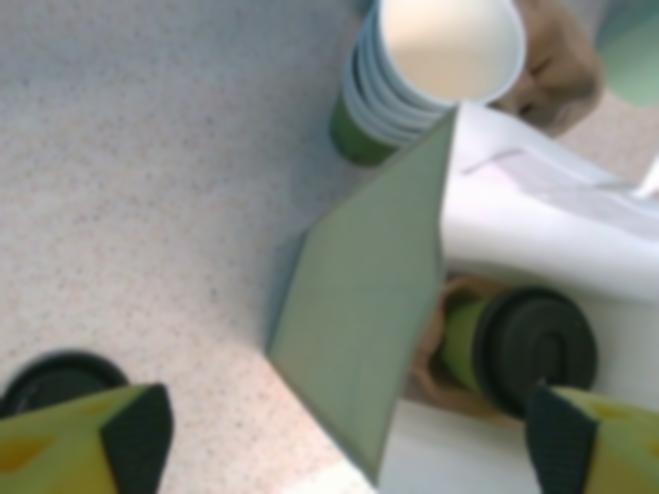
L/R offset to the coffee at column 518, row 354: right by 0.10 meters
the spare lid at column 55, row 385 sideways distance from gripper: left by 0.20 meters
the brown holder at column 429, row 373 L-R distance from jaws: right by 0.06 meters
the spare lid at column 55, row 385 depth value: 0.32 meters
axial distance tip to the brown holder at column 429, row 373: 0.21 meters
